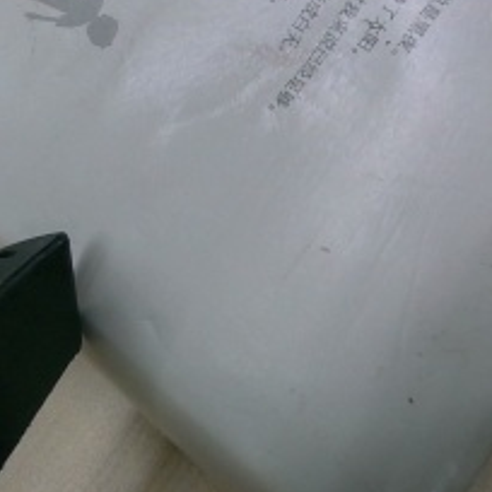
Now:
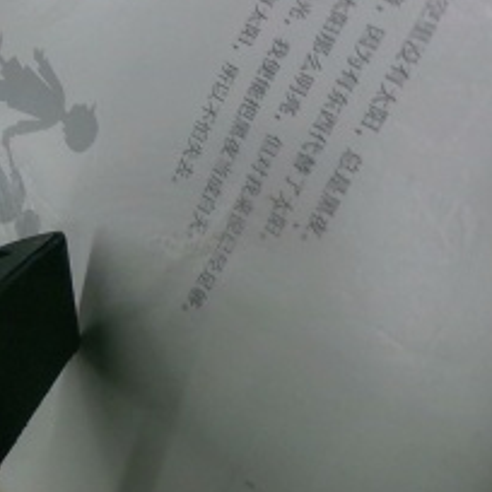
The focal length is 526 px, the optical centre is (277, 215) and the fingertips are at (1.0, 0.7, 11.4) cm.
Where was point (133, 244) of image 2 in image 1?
[222, 51]
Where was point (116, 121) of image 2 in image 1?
out of view
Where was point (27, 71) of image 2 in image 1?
out of view
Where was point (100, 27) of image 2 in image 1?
out of view
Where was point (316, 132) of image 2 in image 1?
out of view
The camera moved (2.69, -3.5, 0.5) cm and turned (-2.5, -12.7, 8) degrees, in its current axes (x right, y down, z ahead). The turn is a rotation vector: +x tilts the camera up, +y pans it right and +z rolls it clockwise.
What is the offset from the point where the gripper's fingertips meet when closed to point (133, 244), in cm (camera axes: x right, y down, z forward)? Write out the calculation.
Match in image 1: (222, 51)
Lens distortion: small
Corrected for the turn = (222, 51) rotated by (2.5, 12.7, -8) degrees = (314, 27)
Parallax in y = 27 − 244 = -217 px
Pixels from centre = 27 − 215 = -188 px
Depth = (focal length × move down − pixels from centre × move ahead) ÷ parallax = (526 × (-3.5) − (-188) × 0.5) ÷ (-217) = (-1841 − (-94)) ÷ (-217) = -1747 ÷ (-217) = 8.1 cm
Right of the camera = (x − centre x) × depth ÷ focal length = (133 − 277) × 8.1 ÷ 526 = -2.2 cm
Down from the camera = (y − centre y) × depth ÷ focal length = (244 − 215) × 8.1 ÷ 526 = 0.4 cm
Offset = (right, down, depth) − fingertips = (-2.2, 0.4, 8.1) − (1.0, 0.7, 11.4) = (-3.2, -0.3, -3.3) cm
Between the fingers? maybe
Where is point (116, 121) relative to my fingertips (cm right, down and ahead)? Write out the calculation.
Match in image 1: out of view, so can't triangulate
Estimated depth ≈ 9.0 cm
Right of the camera = (x − centre x) × depth ÷ focal length = (116 − 277) × 9.0 ÷ 526 = -2.8 cm
Down from the camera = (y − centre y) × depth ÷ focal length = (121 − 215) × 9.0 ÷ 526 = -1.6 cm
Offset = (right, down, depth) − fingertips = (-2.8, -1.6, 9.0) − (1.0, 0.7, 11.4) = (-3.8, -2.3, -2.4) cm
Between the fingers? no
